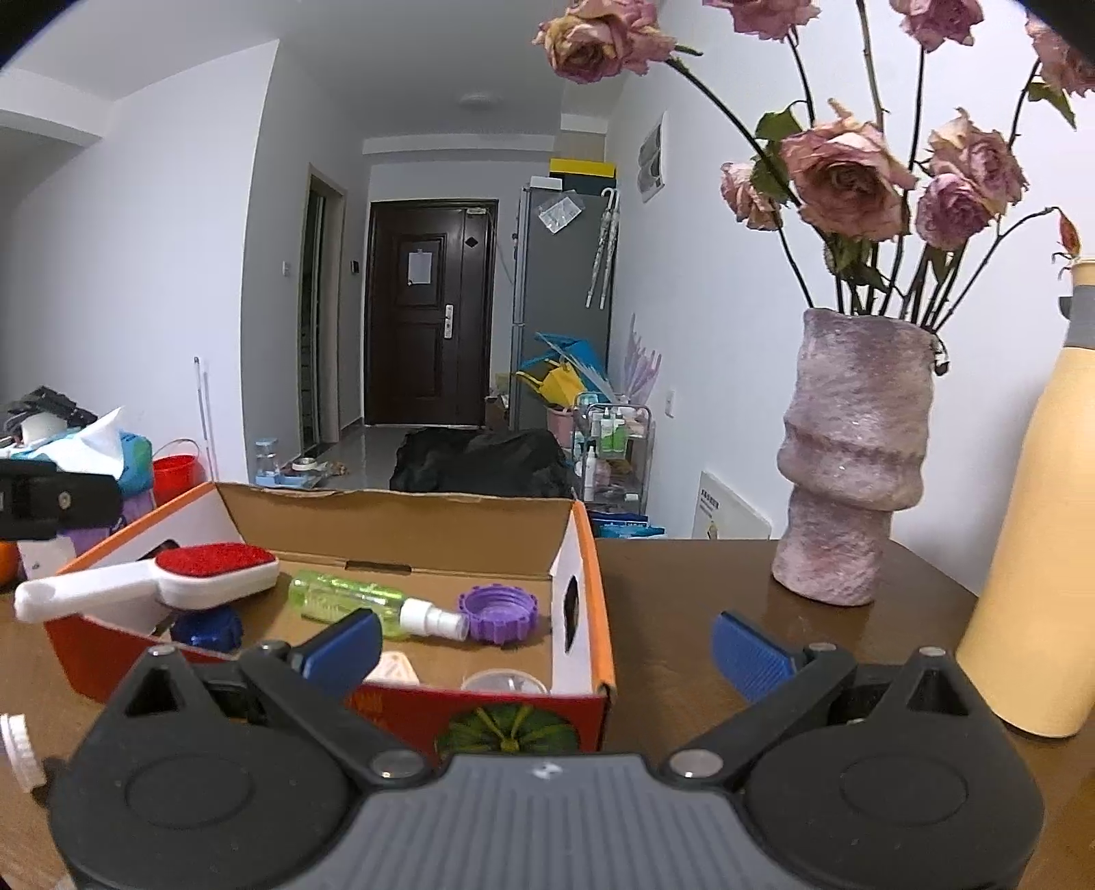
The breadth of the purple ridged cap is about 0.047 meters.
Of the cardboard box at (428,545) and the purple ridged cap, the camera is farther from the cardboard box.
In camera coordinates, the vase at (853,449) has a depth of 0.345 meters.
